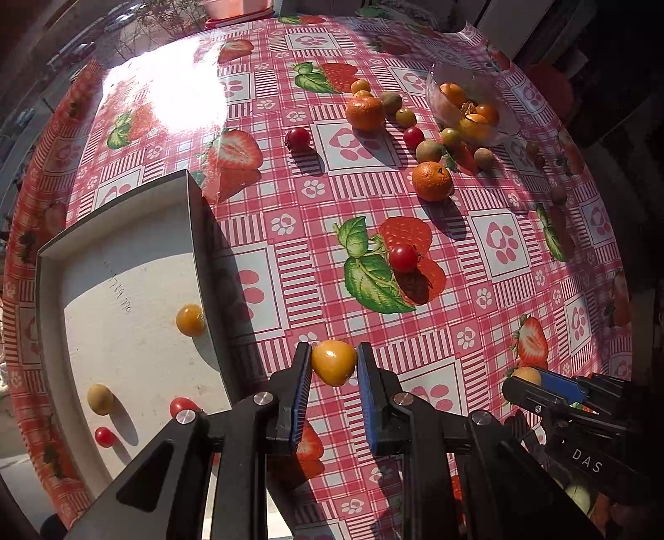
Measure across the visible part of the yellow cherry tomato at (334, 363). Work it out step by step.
Real span ≈ 2.2 cm
Endpoints: (334, 339), (334, 386)
Apparent span = 386 − 339 = 47 px
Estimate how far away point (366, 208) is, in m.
0.205
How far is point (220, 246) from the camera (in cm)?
18.4
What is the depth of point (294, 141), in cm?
19.3
